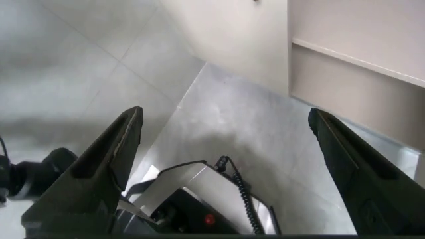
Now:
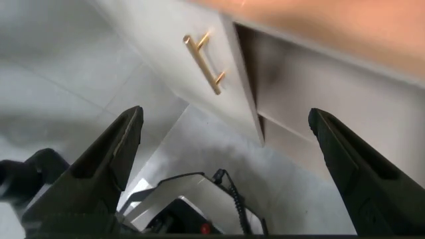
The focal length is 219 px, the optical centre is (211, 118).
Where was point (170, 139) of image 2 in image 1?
[184, 107]
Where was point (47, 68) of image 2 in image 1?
[59, 10]
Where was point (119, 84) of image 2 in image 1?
[132, 39]
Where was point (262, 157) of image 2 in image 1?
[283, 119]
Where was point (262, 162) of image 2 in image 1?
[283, 123]
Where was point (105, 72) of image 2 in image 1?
[118, 22]
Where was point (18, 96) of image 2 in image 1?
[30, 40]
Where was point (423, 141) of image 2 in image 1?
out of view
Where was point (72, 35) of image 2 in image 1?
out of view
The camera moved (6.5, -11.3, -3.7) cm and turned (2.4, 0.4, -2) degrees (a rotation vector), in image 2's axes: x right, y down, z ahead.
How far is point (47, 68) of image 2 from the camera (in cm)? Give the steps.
In image 1: (59, 10)
Lens distortion: small
With the camera's turn undone = (59, 10) rotated by (-2.4, -0.4, 2) degrees = (63, 16)
Disparity in y = 16 - 68 = -52 px
Pixels from centre = 16 - 118 = -102 px
Depth = (focal length · move down - pixels from centre · move ahead) / disparity = (219 · (-11.3) - (-102) · (-3.7)) / (-52) = (-2474.7 - 377.4) / (-52) = -2852.1 / (-52) = 54.8 cm
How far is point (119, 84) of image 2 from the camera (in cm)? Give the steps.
In image 1: (132, 39)
Lens distortion: small
With the camera's turn undone = (132, 39) rotated by (-2.4, -0.4, 2) degrees = (134, 46)
Disparity in y = 46 - 84 = -38 px
Pixels from centre = 46 - 118 = -72 px
Depth = (focal length · move down - pixels from centre · move ahead) / disparity = (219 · (-11.3) - (-72) · (-3.7)) / (-38) = (-2474.7 - 266.4) / (-38) = -2741.1 / (-38) = 72.1 cm
